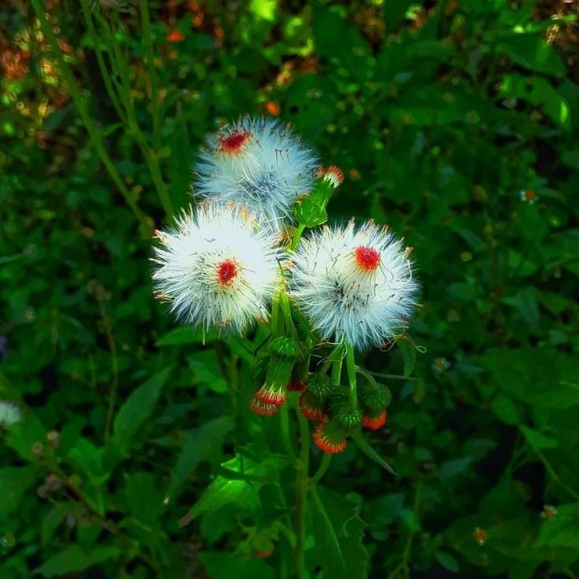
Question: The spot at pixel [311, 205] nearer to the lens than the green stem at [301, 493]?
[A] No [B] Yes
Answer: B

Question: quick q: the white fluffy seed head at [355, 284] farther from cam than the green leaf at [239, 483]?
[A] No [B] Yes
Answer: A

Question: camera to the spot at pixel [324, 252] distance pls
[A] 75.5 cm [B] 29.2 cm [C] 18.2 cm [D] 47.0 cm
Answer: C

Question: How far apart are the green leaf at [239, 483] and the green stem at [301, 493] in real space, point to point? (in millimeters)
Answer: 13 mm

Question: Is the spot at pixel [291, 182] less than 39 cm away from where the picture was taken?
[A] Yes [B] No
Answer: A

